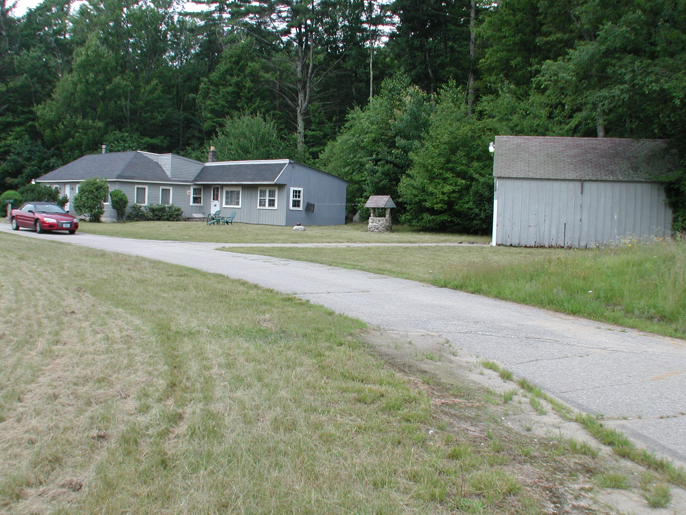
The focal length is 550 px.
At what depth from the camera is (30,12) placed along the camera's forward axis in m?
60.9

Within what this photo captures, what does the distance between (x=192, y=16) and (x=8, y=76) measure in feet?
63.7

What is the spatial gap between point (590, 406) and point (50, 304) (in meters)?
7.09

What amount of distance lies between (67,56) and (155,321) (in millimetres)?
66961

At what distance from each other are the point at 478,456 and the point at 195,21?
66383 millimetres

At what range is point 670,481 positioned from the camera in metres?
3.36

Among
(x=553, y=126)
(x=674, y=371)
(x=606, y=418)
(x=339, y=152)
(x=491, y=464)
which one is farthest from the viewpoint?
(x=339, y=152)

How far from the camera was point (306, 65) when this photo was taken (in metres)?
53.2

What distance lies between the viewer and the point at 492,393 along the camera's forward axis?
486 centimetres

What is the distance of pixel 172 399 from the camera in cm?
442

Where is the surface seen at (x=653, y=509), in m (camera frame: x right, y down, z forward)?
(1.71, 1.39, 3.06)

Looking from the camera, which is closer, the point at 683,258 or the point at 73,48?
the point at 683,258

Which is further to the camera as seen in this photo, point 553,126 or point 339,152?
point 339,152

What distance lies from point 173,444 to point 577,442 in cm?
277

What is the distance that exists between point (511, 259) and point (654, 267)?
22.4 ft

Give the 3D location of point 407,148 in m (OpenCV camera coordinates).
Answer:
(4.08, -6.86, 34.84)

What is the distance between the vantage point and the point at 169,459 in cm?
344

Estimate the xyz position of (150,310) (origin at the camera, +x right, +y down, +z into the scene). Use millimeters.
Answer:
(-2643, 729, 7602)

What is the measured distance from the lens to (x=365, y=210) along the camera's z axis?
37.8 metres

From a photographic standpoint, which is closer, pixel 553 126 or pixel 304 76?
pixel 553 126

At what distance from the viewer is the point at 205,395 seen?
4500 mm

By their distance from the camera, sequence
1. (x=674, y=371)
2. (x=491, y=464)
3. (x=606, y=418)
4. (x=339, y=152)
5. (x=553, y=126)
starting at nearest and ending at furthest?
(x=491, y=464), (x=606, y=418), (x=674, y=371), (x=553, y=126), (x=339, y=152)

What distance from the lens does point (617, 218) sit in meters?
22.0
